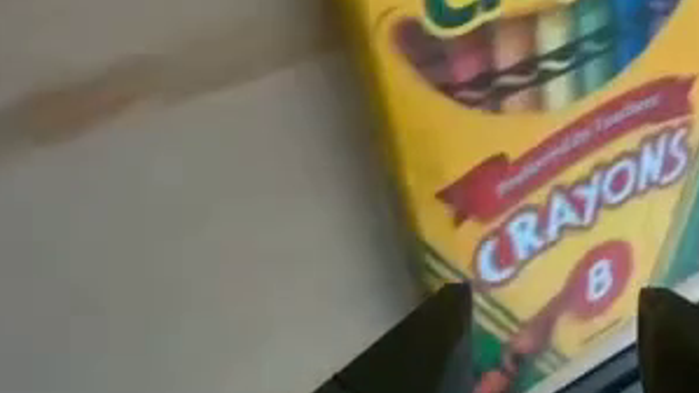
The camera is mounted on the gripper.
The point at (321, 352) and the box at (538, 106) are 56 millimeters apart.
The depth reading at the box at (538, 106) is 117 millimeters.
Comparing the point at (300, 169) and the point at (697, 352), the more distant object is the point at (300, 169).
